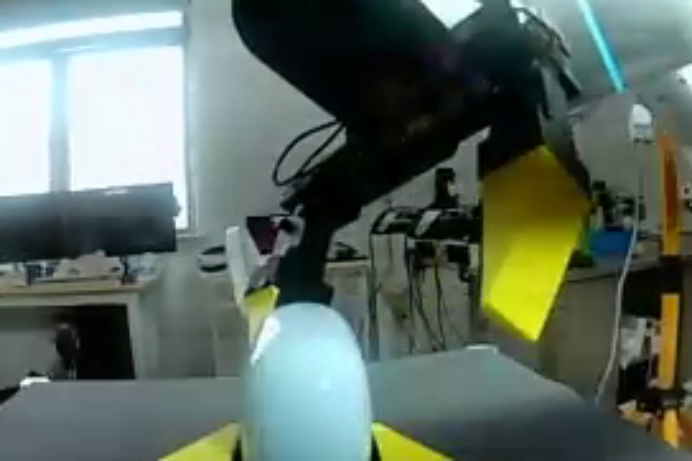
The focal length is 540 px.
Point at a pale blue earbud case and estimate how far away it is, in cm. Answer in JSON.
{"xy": [309, 418], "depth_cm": 10.1}
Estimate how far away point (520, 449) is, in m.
0.413
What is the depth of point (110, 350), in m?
2.106
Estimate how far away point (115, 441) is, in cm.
48.8
